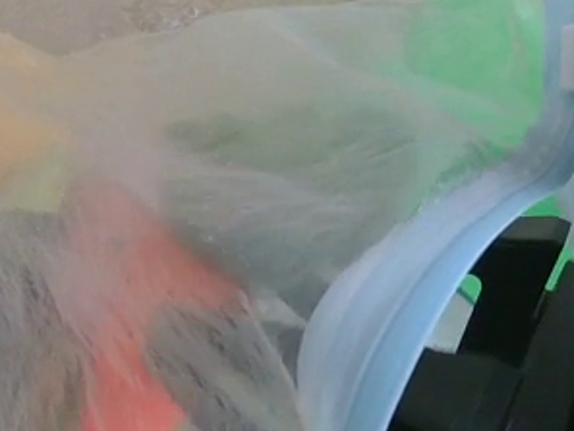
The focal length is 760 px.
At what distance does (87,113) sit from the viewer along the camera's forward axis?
1.177ft

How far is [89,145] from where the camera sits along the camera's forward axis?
35.4 centimetres

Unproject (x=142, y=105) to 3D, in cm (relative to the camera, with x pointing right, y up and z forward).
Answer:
(-7.0, 5.3, 37.5)

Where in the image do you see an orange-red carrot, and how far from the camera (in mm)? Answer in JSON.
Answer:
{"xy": [120, 383], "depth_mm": 345}

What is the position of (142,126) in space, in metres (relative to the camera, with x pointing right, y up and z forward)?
(-0.070, 0.043, 0.373)

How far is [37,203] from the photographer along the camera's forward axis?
1.093ft

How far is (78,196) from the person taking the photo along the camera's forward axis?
0.344m

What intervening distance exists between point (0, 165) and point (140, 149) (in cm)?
6.7

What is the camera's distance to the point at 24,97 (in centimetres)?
34.2

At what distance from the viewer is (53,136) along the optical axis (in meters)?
0.345

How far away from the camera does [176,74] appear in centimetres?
38.6

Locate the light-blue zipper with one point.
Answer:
(391, 344)

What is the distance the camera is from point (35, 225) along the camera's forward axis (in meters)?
0.331
